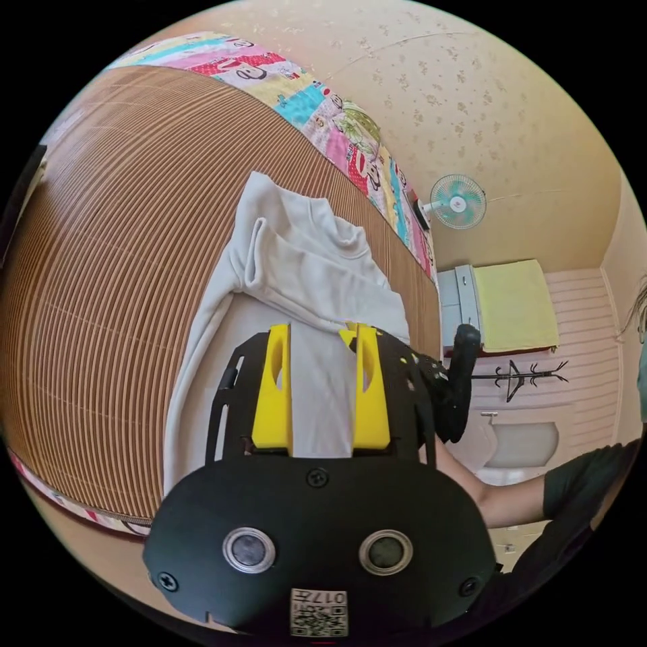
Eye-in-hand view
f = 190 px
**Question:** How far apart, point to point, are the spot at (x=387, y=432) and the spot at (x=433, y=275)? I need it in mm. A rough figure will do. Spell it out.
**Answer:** One thousand eighty-two millimetres.

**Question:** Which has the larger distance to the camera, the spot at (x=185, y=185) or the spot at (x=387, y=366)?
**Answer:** The spot at (x=185, y=185).

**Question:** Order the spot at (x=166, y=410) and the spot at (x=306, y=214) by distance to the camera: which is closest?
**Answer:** The spot at (x=166, y=410).

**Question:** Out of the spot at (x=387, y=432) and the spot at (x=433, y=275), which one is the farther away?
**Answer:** The spot at (x=433, y=275).

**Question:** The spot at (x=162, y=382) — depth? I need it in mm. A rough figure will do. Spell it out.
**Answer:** One hundred forty-nine millimetres.

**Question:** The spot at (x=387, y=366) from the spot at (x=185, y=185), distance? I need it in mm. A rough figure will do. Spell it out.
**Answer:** Three hundred one millimetres.

